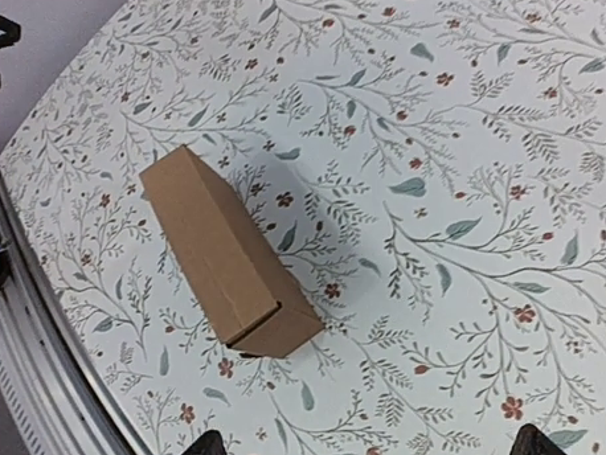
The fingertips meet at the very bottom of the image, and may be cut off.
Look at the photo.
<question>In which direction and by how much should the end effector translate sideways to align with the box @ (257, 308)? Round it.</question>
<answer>Left: 3 inches</answer>
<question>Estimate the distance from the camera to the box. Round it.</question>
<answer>Approximately 12 inches</answer>
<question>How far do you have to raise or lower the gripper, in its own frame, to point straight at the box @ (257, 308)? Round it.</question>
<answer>Down: 4 inches</answer>
